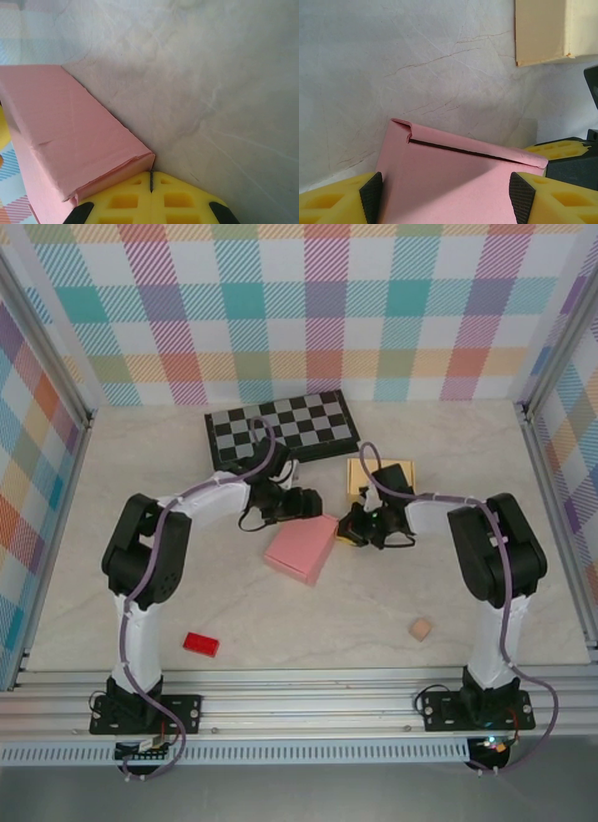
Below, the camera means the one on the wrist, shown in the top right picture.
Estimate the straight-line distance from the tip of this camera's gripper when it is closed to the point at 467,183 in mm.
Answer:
18

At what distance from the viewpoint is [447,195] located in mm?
98

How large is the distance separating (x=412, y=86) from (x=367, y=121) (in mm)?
34

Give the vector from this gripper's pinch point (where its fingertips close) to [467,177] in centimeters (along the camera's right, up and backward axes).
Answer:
(1.1, -0.2, -1.2)

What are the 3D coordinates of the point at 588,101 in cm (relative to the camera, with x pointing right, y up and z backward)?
(17.8, 1.4, -22.7)

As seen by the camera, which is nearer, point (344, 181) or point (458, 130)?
point (344, 181)

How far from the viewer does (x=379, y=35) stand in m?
0.10

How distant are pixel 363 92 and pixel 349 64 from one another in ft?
0.05

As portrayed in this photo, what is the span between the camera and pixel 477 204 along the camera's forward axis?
0.11 metres

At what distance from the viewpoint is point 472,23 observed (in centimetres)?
13.1

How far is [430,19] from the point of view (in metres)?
0.12

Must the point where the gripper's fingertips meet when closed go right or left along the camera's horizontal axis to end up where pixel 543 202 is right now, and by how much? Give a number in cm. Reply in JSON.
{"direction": "right", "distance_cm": 3.3}

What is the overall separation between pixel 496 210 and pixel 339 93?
0.387ft

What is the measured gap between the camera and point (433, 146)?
0.09 metres

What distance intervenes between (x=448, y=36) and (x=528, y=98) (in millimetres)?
97

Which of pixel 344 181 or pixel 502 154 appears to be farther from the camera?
pixel 502 154

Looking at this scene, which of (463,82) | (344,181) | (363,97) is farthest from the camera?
(463,82)

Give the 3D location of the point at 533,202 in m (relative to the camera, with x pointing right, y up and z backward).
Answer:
(0.033, -0.034, -0.069)

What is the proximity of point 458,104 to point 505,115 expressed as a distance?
50mm

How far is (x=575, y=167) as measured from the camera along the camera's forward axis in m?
0.13

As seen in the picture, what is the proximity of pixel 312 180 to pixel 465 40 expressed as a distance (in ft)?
0.41

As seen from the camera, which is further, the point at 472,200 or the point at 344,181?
the point at 472,200

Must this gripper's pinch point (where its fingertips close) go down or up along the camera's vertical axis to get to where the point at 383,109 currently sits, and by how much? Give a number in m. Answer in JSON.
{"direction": "up", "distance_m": 0.037}

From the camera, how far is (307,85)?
90 mm

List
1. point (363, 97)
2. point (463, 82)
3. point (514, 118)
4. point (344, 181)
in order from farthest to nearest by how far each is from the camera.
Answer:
point (514, 118) → point (463, 82) → point (363, 97) → point (344, 181)

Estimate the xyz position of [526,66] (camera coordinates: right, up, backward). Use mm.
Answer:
(72, 41, -164)

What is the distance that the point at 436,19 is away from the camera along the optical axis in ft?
0.39
